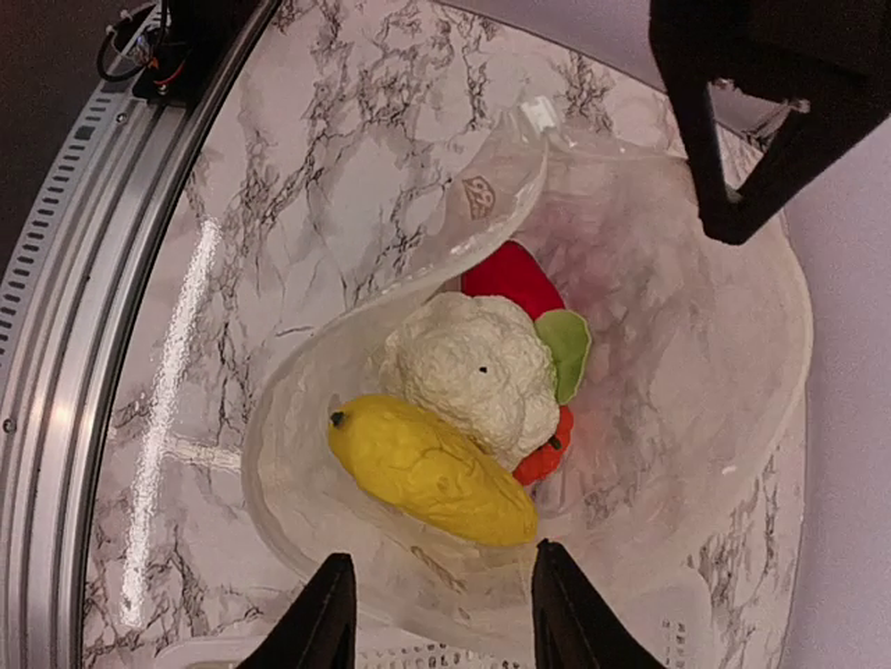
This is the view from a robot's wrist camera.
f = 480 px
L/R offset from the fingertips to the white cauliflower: 15 mm right.
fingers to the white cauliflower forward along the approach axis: 145 mm.
